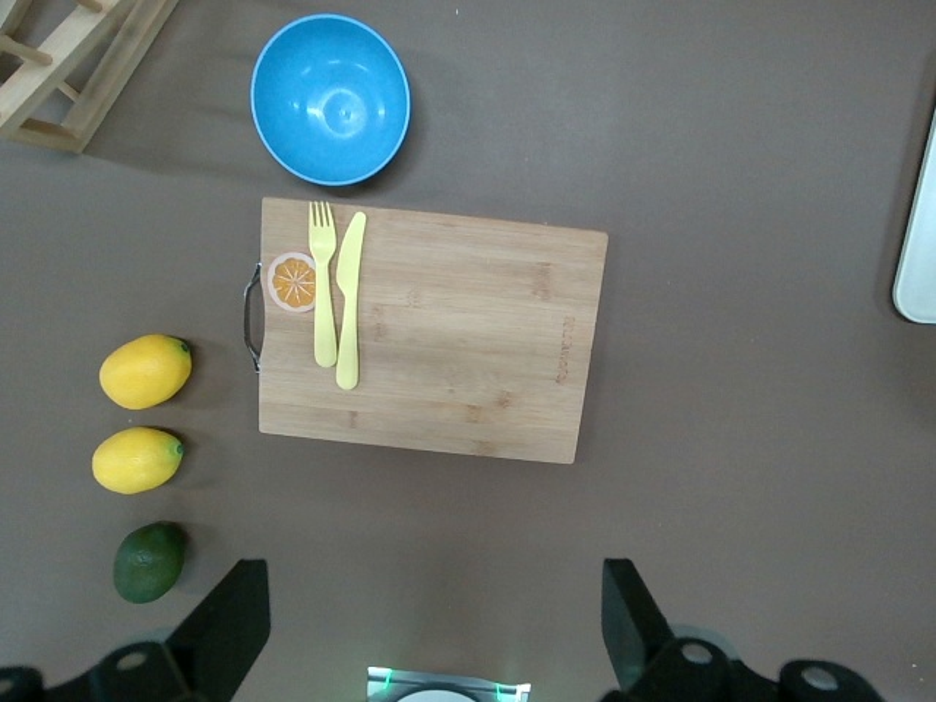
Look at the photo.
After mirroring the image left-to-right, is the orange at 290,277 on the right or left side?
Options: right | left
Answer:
right
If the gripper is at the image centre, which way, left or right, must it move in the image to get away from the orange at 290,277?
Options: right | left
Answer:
right
